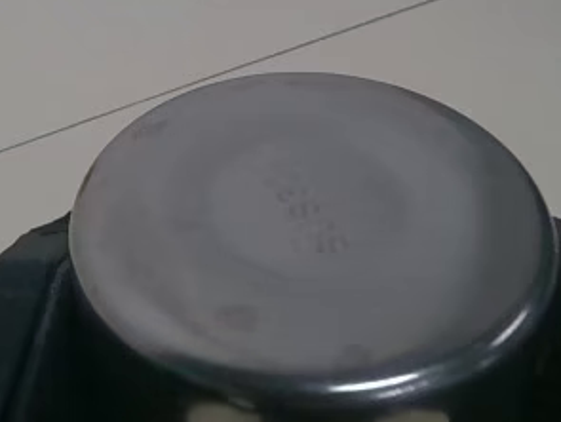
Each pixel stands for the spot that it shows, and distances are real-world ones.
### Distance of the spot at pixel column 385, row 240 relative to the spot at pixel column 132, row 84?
Just about 16.3 centimetres.

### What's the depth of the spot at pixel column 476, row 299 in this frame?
I'd estimate 6.7 centimetres.

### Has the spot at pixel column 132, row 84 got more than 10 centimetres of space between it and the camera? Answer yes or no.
yes

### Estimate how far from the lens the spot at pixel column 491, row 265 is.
Estimated at 6.9 centimetres.

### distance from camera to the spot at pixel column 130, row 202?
Somewhere near 7.2 centimetres.

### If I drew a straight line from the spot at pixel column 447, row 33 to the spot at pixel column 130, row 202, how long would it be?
Estimated: 20.7 centimetres.

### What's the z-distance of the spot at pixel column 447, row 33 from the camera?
25.6 centimetres or so.

